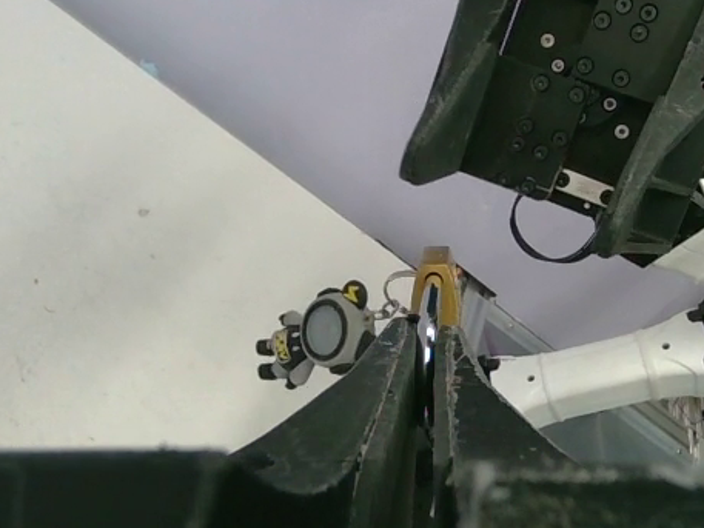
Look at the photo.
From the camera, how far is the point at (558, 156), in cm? Depth: 25.5 centimeters.
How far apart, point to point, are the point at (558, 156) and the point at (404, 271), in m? It's about 0.610 meters.
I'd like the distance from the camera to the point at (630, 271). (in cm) Depth: 84.3 centimeters.
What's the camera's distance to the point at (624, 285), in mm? The depth is 858 millimeters.
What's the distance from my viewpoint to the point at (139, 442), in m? Approximately 0.572 meters.
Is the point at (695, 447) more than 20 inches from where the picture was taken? yep
